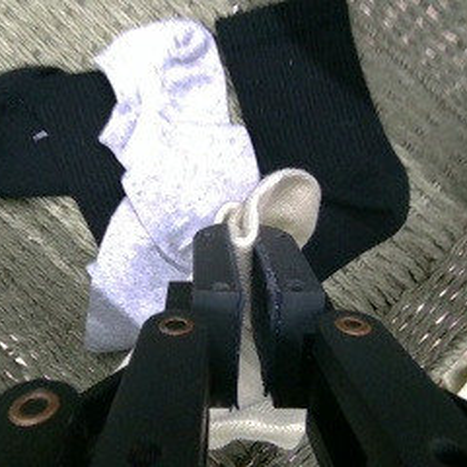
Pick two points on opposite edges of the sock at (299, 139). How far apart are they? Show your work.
True span ≈ 7.2 cm
Edges: (257, 155), (374, 113)
Span in pixels = sqrt((374 - 257)^2 + (155 - 113)^2) = 124 px
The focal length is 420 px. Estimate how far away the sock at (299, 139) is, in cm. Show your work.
Depth = focal length * true span / span in pixels = 420 * 7.2 / 124 = 24.4 cm
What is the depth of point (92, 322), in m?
0.229
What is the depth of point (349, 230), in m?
0.242
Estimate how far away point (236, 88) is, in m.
0.240
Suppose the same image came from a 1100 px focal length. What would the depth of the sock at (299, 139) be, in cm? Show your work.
Depth = focal length * true span / span in pixels = 1100 * 7.2 / 124 = 63.9 cm
